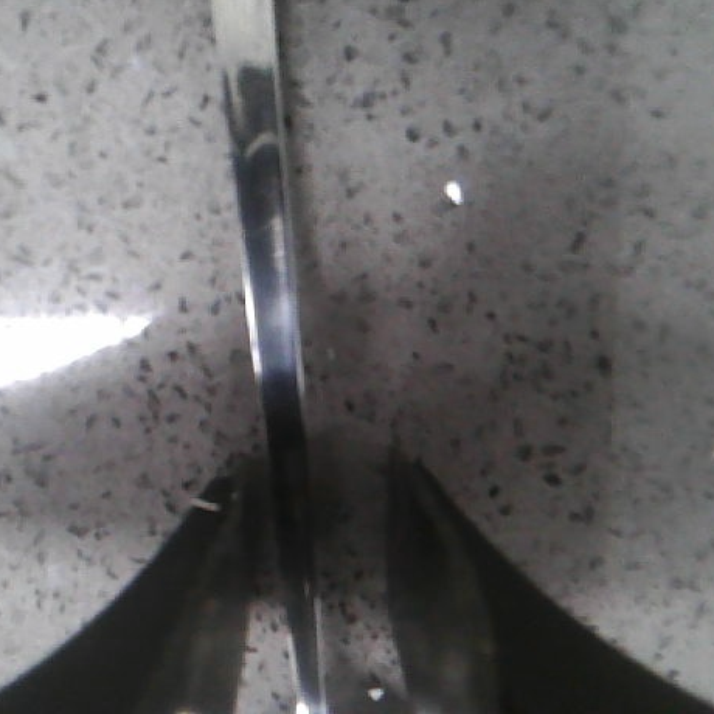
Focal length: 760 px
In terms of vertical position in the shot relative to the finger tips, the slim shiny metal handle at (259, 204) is further up.
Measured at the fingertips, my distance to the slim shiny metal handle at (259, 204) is 0.051 metres.
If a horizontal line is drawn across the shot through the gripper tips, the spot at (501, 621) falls below it.
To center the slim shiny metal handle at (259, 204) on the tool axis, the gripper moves 0.010 metres to the left and 0.048 metres up.
